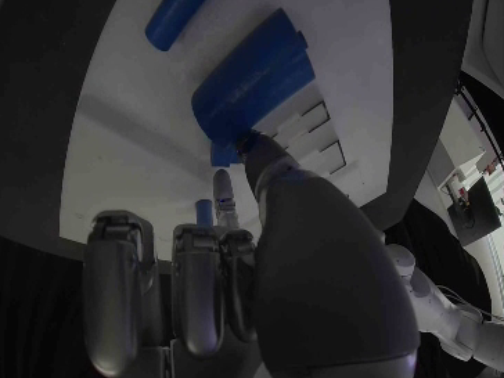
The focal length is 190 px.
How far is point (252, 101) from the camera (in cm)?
8.6
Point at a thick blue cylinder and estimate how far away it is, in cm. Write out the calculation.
Location: (252, 83)
Edges: (230, 54), (273, 108)
Size in pixels = √((273 − 230)² + (108 − 54)²) = 69 px
Real size ≈ 3.1 cm
Depth = focal length × real size / size in pixels = 190 × 3.1 / 69 = 8.5 cm
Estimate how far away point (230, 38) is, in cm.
8.2
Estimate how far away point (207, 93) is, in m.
0.085
